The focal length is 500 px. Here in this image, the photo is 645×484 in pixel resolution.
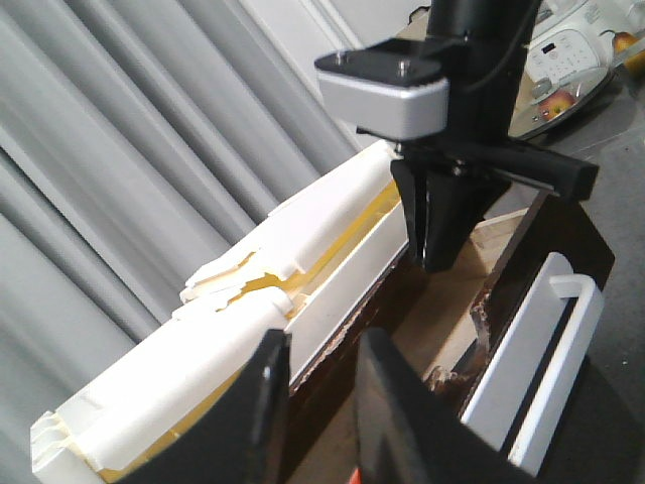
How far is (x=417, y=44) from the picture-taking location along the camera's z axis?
252 millimetres

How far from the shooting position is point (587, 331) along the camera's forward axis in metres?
0.27

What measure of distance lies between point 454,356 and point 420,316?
0.282ft

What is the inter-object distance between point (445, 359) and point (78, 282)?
59.3 centimetres

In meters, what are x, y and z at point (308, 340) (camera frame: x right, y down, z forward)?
(-0.009, 0.078, 0.329)

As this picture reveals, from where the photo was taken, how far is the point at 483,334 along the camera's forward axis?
0.902ft

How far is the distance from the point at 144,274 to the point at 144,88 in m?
0.35

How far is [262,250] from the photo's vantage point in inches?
14.76

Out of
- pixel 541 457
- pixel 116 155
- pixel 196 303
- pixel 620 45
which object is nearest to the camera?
pixel 541 457

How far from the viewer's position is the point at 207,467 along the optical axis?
0.202 feet

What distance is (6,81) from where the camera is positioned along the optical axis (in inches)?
30.50

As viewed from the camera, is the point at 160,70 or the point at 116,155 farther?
the point at 160,70

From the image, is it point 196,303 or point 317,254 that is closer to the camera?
point 317,254

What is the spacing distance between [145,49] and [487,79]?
80.4 cm

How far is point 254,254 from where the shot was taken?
38.8cm

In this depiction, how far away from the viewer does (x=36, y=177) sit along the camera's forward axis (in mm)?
741

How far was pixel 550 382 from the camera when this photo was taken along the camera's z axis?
24.1 centimetres

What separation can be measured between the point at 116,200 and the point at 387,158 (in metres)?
0.57

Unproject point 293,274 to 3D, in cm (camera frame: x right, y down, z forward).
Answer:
(-2.0, 3.7, 34.3)

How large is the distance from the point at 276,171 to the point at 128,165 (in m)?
0.30

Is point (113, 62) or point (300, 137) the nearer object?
point (113, 62)

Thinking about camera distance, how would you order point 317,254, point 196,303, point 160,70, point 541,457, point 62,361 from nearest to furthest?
point 541,457, point 317,254, point 196,303, point 62,361, point 160,70

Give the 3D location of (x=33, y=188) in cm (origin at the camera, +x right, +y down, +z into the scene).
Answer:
(-43.1, -5.0, 74.8)
